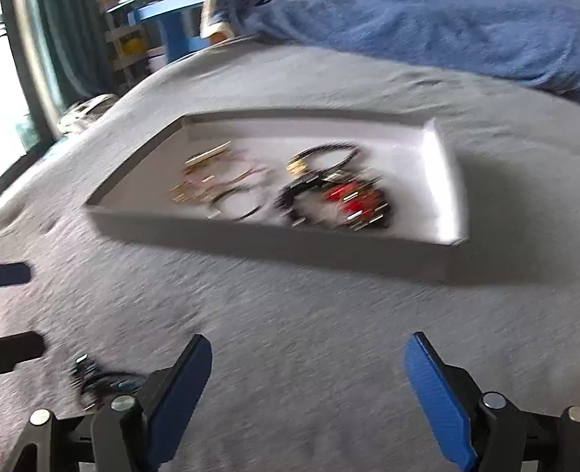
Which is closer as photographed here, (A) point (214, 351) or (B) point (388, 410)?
(B) point (388, 410)

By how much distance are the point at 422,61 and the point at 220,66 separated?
53.6cm

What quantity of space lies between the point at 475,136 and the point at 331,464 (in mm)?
394

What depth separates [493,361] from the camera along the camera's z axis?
13.8cm

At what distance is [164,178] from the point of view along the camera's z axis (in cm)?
31.0

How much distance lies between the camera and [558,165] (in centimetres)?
28.9

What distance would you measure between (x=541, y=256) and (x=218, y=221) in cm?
24.0

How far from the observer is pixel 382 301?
17.9cm

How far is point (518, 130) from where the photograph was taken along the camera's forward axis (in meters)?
0.363

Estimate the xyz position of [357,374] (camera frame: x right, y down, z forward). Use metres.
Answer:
(0.034, 0.071, 0.147)

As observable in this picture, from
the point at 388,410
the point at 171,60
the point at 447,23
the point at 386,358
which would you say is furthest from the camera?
the point at 171,60

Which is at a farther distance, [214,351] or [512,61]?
[512,61]

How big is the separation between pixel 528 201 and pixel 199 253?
0.296 meters

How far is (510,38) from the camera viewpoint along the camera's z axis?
0.581 m

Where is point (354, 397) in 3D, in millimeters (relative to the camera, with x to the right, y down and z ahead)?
(31, 79, 138)

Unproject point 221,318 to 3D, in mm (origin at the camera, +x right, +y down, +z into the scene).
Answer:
(-41, 49, 181)

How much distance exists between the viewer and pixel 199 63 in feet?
2.220

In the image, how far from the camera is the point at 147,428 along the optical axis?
6.1 centimetres

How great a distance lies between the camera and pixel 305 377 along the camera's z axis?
0.490 ft

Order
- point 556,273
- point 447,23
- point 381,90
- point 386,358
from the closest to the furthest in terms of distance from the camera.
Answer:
point 386,358
point 556,273
point 381,90
point 447,23

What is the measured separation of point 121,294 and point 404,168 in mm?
262

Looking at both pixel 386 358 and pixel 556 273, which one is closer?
pixel 386 358

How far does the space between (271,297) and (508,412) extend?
0.149 m
